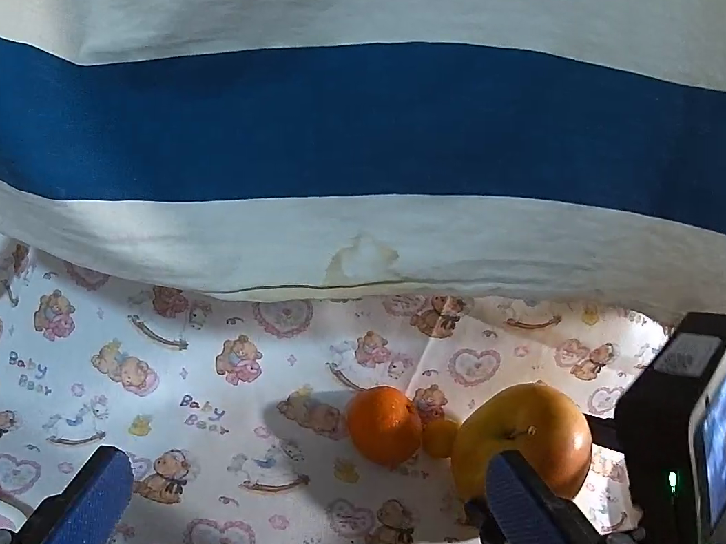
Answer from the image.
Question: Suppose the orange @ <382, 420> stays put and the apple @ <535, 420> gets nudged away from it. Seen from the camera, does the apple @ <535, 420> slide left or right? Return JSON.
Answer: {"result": "right"}

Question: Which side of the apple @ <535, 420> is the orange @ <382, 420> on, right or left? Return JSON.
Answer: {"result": "left"}

